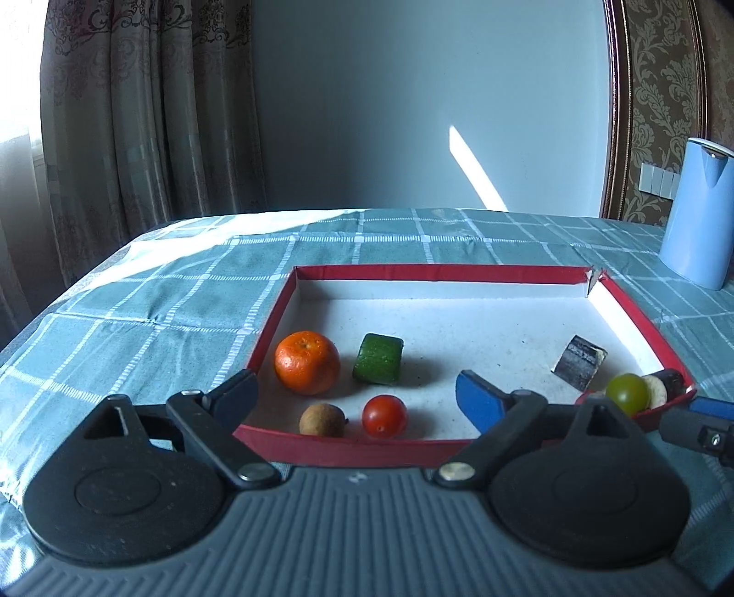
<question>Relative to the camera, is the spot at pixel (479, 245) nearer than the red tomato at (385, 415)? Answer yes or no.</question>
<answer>no</answer>
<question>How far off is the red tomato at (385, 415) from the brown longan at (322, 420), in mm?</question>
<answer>approx 35 millimeters</answer>
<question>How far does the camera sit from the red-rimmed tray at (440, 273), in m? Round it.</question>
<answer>It's 0.32 meters away.</answer>
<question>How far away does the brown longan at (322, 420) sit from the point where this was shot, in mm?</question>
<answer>177 millimeters or so.</answer>
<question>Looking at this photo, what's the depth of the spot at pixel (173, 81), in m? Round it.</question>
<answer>Depth: 0.73 meters.</answer>
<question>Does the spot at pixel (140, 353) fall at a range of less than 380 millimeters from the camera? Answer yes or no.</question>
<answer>yes</answer>
